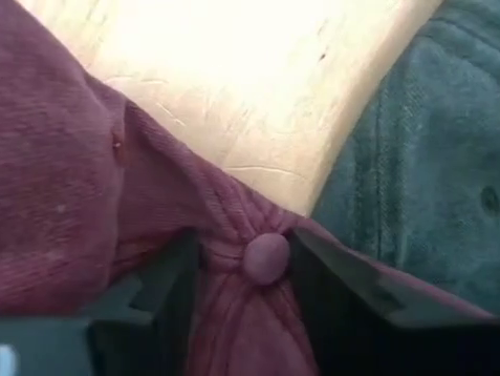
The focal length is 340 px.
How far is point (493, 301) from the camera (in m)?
0.111
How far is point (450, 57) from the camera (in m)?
0.106
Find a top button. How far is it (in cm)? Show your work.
Pixel: (266, 258)
Endpoints: (266, 233), (266, 285)
Apparent size = 285 - 233 = 52 px
Physical size ≈ 1.6 cm
Depth = focal length × physical size / apparent size = 340 × 1.6 / 52 = 10.5 cm
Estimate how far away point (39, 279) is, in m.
0.076
